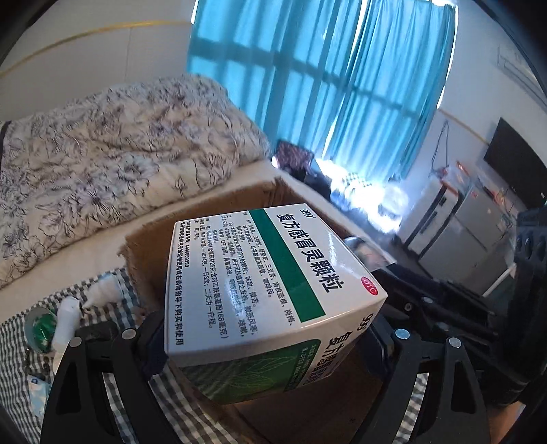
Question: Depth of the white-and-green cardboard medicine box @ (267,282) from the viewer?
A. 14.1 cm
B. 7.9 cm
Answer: B

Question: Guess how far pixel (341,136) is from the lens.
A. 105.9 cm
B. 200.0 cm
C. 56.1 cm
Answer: B

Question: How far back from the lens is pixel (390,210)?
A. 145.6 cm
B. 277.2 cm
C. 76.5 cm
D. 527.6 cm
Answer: A

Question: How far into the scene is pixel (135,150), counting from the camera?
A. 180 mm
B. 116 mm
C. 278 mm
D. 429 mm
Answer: D

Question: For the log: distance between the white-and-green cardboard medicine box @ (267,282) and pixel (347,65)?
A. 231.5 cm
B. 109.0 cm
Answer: A

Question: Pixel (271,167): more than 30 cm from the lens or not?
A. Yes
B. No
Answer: A

